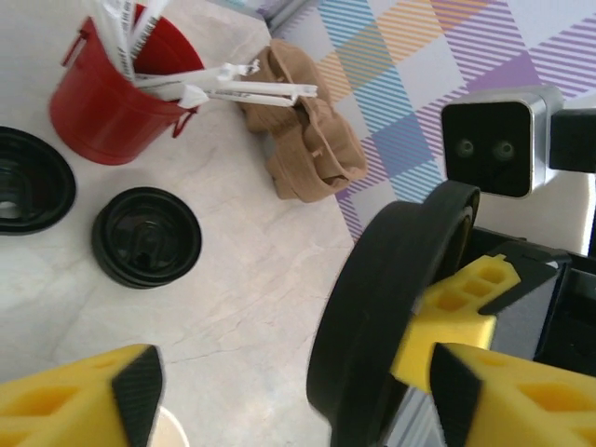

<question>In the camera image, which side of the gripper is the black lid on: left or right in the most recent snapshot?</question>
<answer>left</answer>
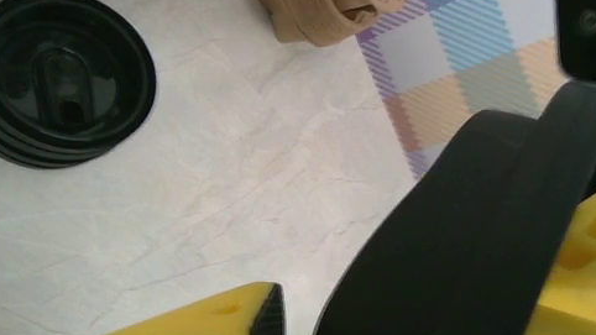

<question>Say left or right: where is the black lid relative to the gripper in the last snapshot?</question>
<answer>left</answer>
